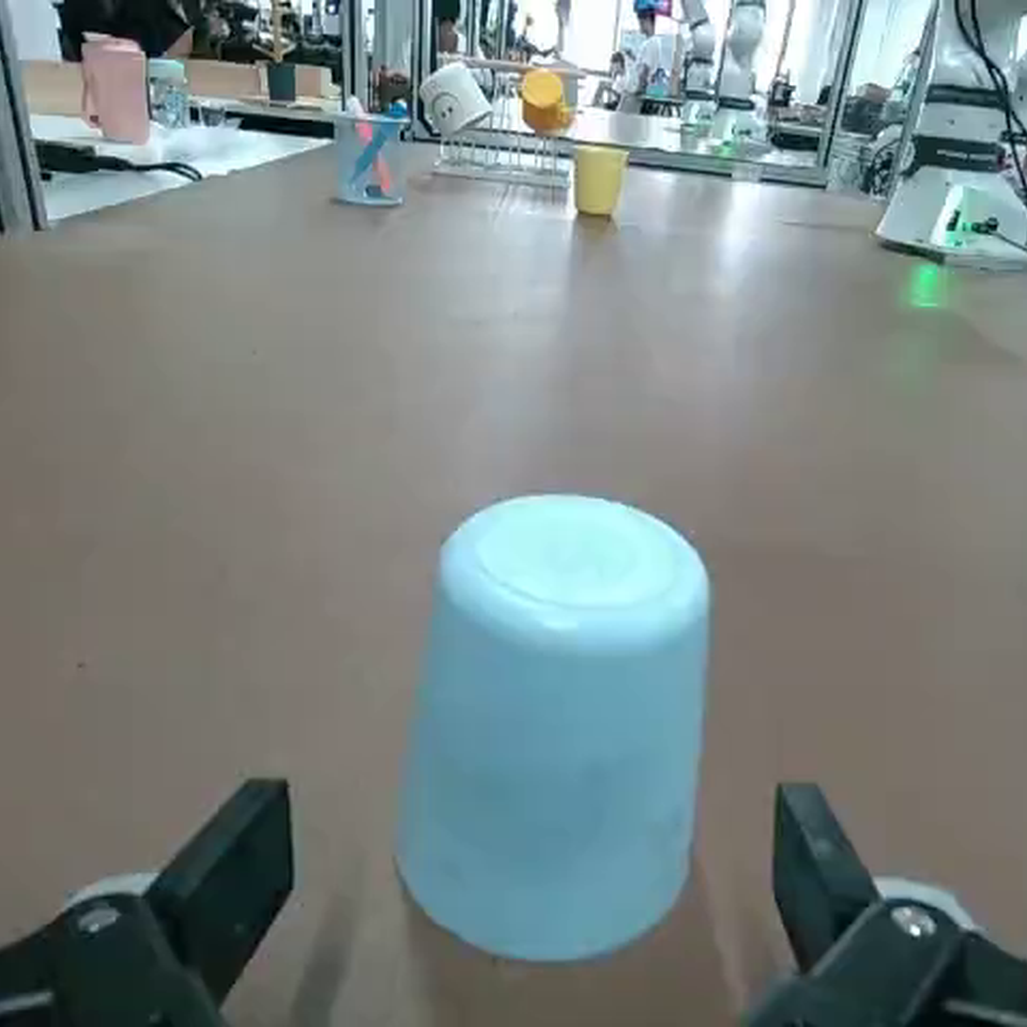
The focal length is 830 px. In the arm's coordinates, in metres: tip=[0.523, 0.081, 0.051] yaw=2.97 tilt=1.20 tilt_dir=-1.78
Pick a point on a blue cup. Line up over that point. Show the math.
Blue cup: at (561, 730)
Spot straight below the gripper: (523, 976)
Gap right in the image ≈ 0.004 m
Gap up in the image ≈ 0.013 m
Image right, in the arm's axes = (cos(yaw), sin(yaw)) = (cos(2.97), sin(2.97)) = (-0.985, 0.171)
Image up, in the arm's axes = (-sin(yaw), cos(yaw)) = (-0.171, -0.985)
Move = gap right × image right + gap up × image up = 0.004 × (-0.985, 0.171) + 0.013 × (-0.171, -0.985) = (-0.006, -0.012) m
New position = tip + move = (0.523, 0.081) + (-0.006, -0.012) = (0.517, 0.069) m
Length of the move = √((-0.006)² + (-0.012)²) = 0.013 m
Lined up to begin with (within 0.02 m)? 0.013 < 0.02, so yes
